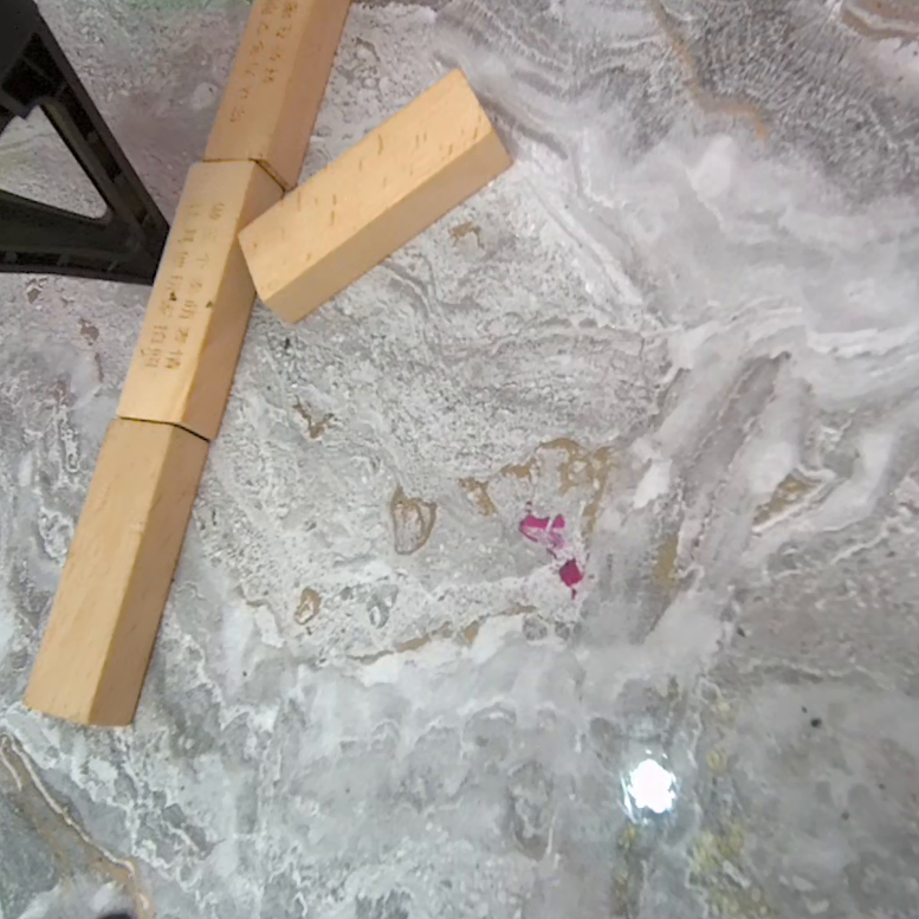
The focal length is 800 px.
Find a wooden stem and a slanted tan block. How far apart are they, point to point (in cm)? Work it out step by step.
Wooden stem: pixel (193, 306), depth ≈ 22.3 cm
Slanted tan block: pixel (376, 196), depth ≈ 21.0 cm
Gap across the image ≈ 5.9 cm
Depth gap = 22.3 - 21.0 = 1.3 cm
Straight-line distance = √(gap across the image² + depth gap²) = √(5.9² + 1.3²) = 6.0 cm
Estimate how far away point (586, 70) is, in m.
0.214
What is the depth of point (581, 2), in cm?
22.0
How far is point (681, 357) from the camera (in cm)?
18.5
